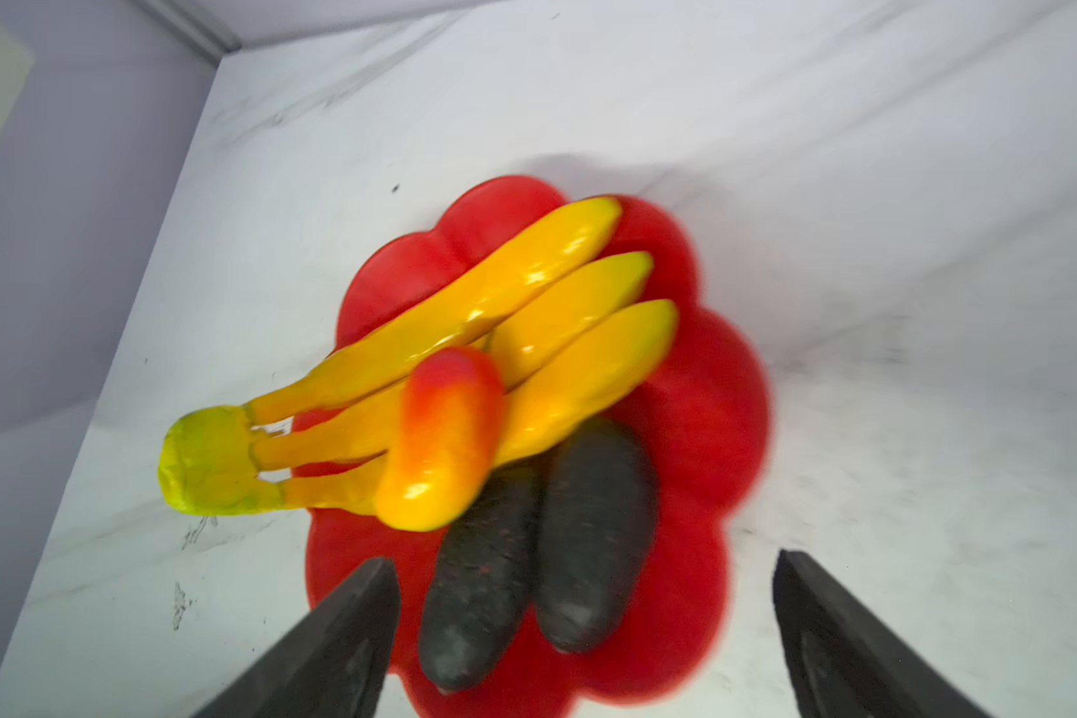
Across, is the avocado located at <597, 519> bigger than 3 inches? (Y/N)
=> N
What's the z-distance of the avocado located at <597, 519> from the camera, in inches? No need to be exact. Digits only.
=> 7
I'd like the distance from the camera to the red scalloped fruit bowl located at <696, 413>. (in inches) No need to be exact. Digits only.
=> 8
